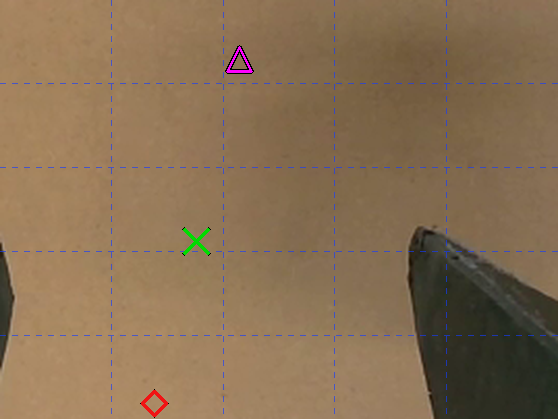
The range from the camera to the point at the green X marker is 27 cm.
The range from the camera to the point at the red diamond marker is 29 cm.
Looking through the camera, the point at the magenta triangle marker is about 25 cm away.
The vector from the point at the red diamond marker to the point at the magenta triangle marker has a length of 13 cm.
